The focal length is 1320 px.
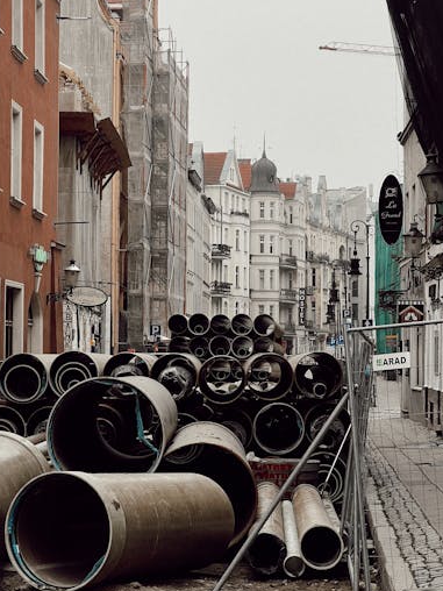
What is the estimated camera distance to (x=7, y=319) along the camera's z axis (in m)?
25.8

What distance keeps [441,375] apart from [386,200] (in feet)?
69.9

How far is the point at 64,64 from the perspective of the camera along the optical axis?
46254 millimetres

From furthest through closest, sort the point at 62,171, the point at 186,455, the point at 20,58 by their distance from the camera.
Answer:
the point at 62,171
the point at 20,58
the point at 186,455

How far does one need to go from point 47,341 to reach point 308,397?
13.4 metres

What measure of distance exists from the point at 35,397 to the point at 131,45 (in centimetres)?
4633

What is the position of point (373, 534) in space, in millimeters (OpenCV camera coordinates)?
(1378, 2162, 11973)

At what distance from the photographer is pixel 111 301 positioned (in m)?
49.5

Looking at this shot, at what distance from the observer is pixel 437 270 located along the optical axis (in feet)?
94.3

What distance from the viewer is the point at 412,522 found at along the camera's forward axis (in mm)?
11963

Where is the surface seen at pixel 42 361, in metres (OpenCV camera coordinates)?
(-2.26, 0.83, 16.61)

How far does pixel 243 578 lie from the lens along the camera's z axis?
11.1 metres

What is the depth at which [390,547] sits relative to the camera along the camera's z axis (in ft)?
36.0

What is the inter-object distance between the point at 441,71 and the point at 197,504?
646 cm

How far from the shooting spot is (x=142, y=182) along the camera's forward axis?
61.6m

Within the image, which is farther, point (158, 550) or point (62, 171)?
point (62, 171)

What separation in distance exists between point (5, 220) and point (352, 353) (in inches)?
639

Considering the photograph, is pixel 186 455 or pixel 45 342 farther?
pixel 45 342

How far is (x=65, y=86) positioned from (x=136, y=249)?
22498mm

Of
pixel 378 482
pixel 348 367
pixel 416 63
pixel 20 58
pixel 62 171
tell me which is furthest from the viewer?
pixel 62 171

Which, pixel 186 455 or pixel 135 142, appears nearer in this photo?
pixel 186 455

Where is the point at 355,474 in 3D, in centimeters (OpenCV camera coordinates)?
(93, 124, 917)

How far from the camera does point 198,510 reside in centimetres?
1089
